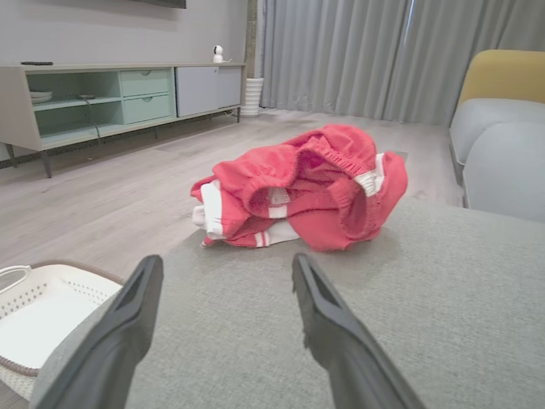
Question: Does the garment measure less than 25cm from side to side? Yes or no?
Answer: Yes

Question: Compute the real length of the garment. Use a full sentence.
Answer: The object referred to as the garment is roughly 21.4cm long.

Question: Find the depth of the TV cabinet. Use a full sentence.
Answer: The TV cabinet has a depth from the camera of 178.2cm.

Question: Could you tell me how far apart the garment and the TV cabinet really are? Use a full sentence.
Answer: The estimated distance from the TV cabinet to the garment is 181.3cm.

